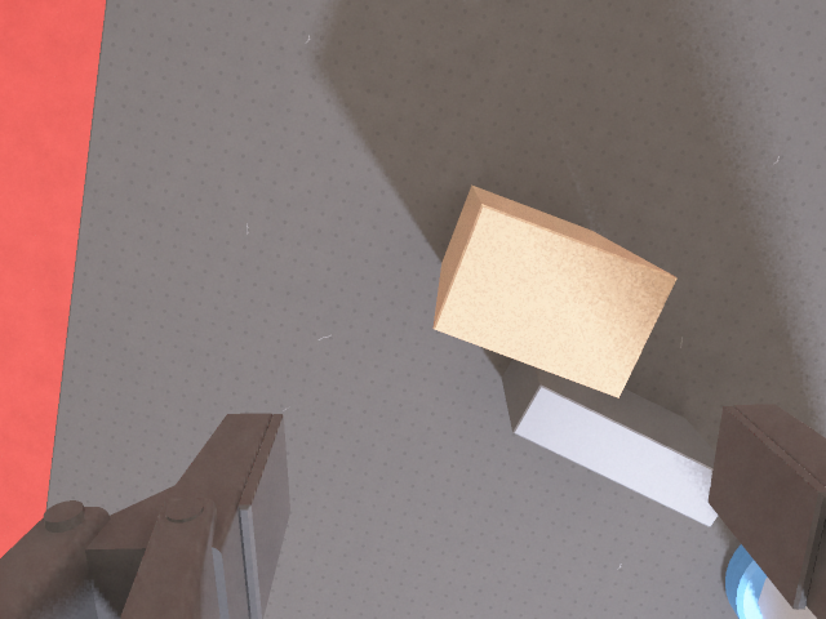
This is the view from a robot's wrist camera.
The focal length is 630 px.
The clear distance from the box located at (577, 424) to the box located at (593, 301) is 2.6 centimetres.
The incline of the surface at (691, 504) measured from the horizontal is 0 degrees.
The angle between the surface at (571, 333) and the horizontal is 0 degrees.
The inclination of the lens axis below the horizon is 76 degrees.
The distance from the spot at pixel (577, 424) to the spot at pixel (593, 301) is 10.3 centimetres.
